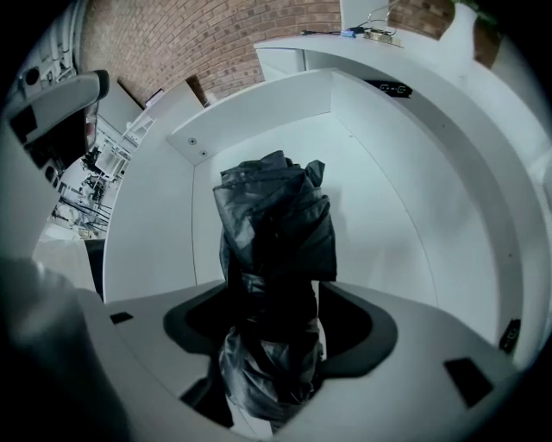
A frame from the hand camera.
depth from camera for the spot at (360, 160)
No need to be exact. 15 cm
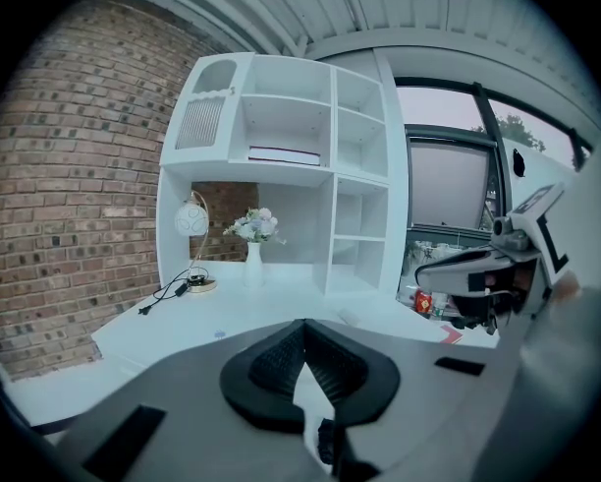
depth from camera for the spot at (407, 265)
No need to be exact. 103 cm
